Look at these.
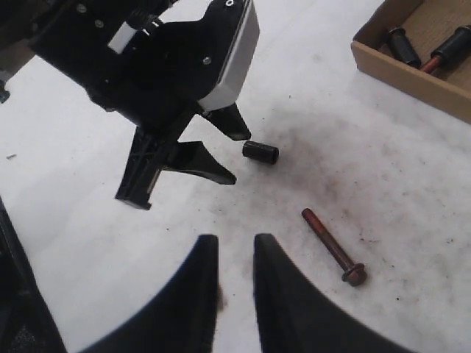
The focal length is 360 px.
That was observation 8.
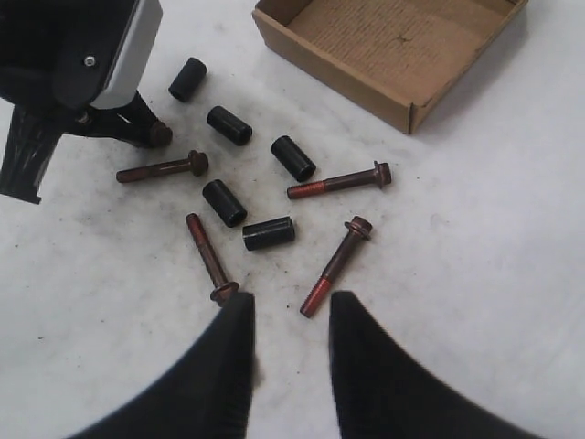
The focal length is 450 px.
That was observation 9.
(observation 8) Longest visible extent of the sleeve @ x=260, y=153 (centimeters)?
3.7 centimetres

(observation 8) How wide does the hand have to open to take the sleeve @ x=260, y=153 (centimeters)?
1.9 centimetres

